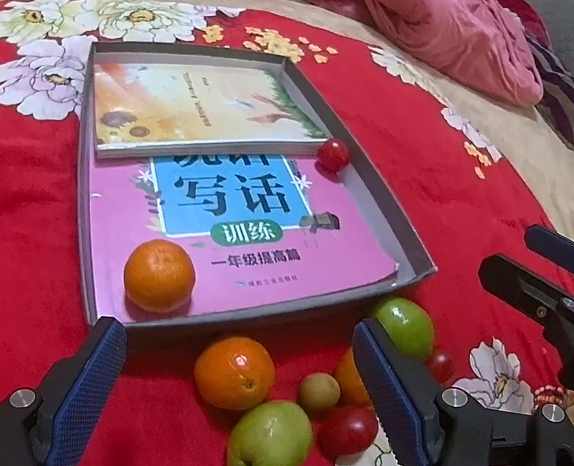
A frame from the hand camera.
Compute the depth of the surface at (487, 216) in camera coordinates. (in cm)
38

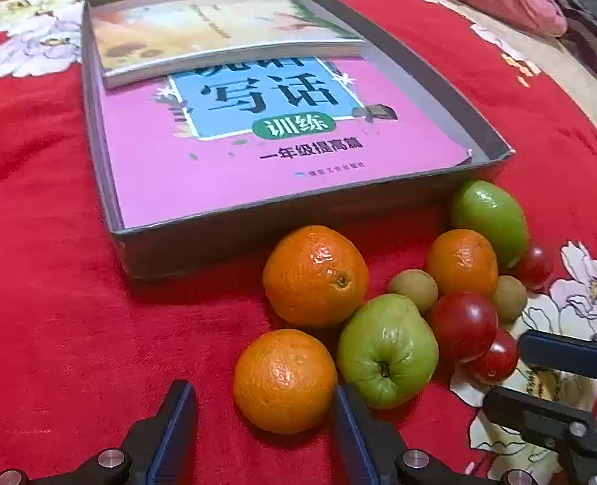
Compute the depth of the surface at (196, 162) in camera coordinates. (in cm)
17

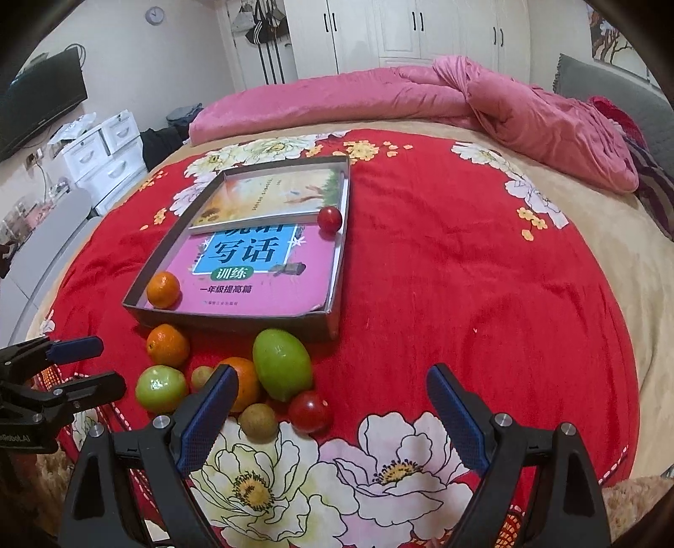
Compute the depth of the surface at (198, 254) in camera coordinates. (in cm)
29

